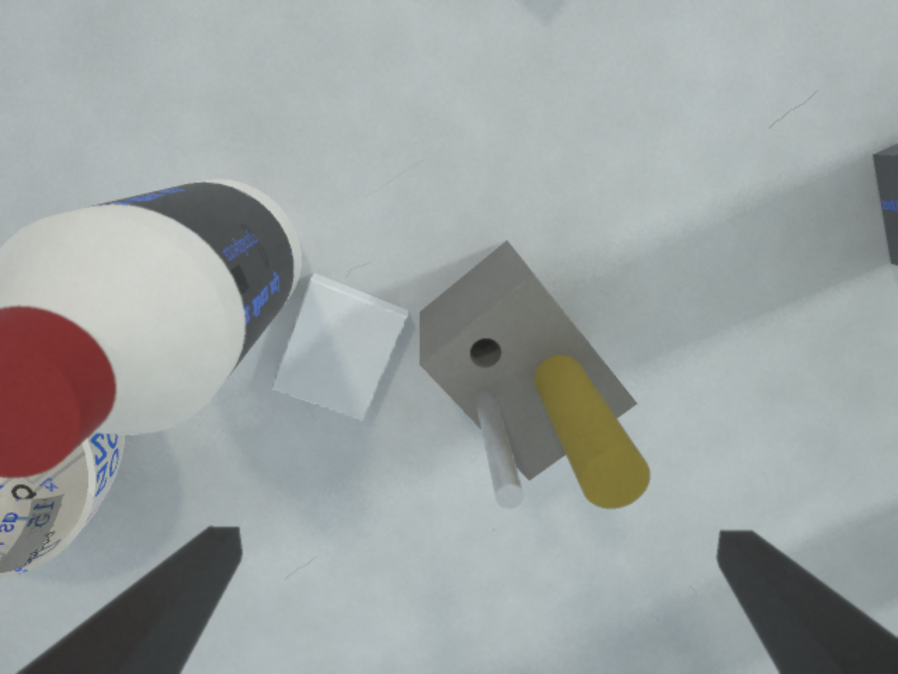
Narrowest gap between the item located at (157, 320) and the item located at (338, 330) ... 0.5 centimeters
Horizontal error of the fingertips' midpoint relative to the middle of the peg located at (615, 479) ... 3.6 centimeters
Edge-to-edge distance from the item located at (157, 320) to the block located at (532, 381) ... 5.1 centimeters
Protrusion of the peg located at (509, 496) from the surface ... 5.3 centimeters
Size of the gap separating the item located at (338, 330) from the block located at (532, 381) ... 0.5 centimeters
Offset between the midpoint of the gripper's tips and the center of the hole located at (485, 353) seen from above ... 1.2 centimeters
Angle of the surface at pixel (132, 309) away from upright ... 32 degrees
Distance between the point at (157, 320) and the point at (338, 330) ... 10.5 centimeters
